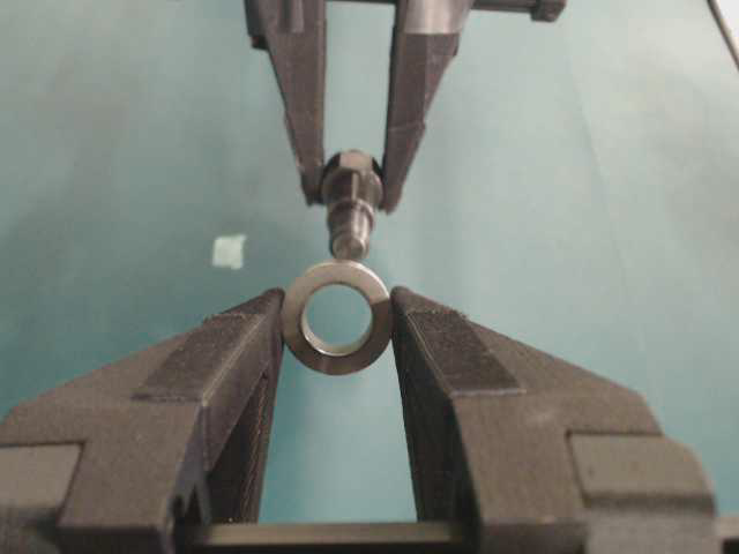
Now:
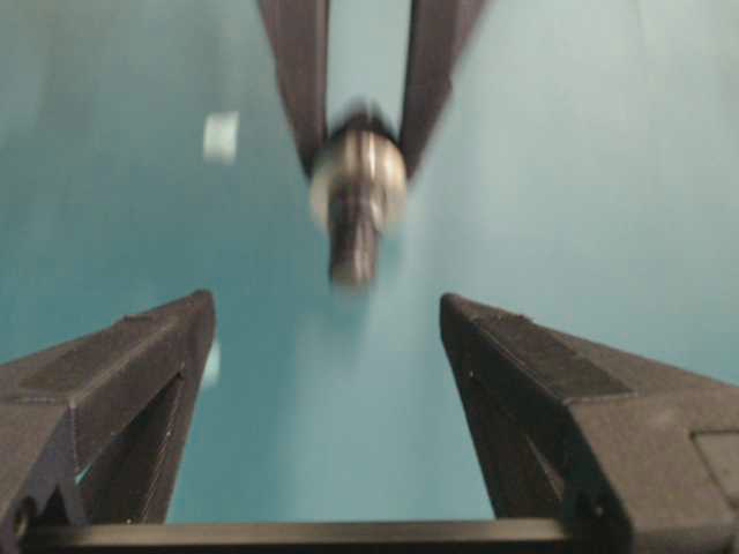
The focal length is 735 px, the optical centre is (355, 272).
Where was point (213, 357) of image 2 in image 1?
hidden
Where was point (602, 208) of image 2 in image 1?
[568, 310]
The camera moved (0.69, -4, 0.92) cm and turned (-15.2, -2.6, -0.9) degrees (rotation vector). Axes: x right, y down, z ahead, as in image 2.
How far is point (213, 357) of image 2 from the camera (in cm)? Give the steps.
Same point in image 1: hidden, so can't triangulate
Depth by eye ≈ 25.5 cm
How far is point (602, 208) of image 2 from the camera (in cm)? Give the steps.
Same point in image 1: (568, 310)
Lens distortion: small
With the camera's turn undone = (568, 310) rotated by (15.2, 2.6, 0.9) degrees = (611, 115)
Parallax in y = 115 − 208 = -93 px
Pixels from centre = 115 − 272 = -157 px
Depth = (focal length × move down − pixels from centre × move ahead) ÷ parallax = (735 × (-4) − (-157) × 0.92) ÷ (-93) = (-2940 − (-144.44)) ÷ (-93) = -2795.56 ÷ (-93) = 30.1 cm
